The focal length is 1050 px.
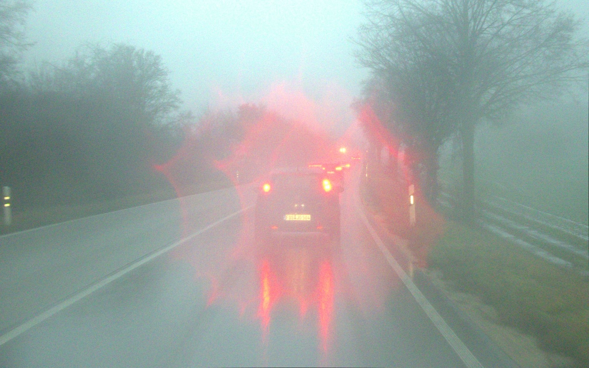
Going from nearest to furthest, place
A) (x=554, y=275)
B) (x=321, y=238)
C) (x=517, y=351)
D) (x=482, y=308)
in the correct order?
(x=517, y=351), (x=482, y=308), (x=554, y=275), (x=321, y=238)

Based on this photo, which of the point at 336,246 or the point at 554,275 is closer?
the point at 554,275

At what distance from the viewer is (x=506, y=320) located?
10.2 metres

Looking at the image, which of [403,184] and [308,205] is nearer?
[308,205]

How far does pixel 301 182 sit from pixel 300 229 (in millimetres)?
846

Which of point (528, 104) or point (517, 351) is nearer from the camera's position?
point (517, 351)

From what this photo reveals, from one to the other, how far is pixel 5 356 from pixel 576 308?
5.89m

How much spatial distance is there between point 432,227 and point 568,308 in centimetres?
1307

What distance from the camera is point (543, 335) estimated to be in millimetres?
9637

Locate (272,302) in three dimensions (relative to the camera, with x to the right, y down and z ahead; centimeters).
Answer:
(-37, 220, 1906)

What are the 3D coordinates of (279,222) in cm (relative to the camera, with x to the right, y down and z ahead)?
(-23, 76, 1910)

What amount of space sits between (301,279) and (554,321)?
30.2 feet

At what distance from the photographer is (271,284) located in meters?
19.0

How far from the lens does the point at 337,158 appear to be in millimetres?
70704

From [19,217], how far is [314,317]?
8.46 metres

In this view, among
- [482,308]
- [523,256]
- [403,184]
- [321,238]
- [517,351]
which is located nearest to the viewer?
[517,351]

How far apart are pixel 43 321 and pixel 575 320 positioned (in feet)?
16.6

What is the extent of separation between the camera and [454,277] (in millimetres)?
14095

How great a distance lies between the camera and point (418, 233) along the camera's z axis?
23.4m

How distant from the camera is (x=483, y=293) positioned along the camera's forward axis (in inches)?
502

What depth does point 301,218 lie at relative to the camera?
62.6 feet

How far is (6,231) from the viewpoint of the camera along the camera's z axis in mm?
23610

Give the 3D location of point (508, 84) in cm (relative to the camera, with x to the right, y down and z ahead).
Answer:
(836, -369, 4074)
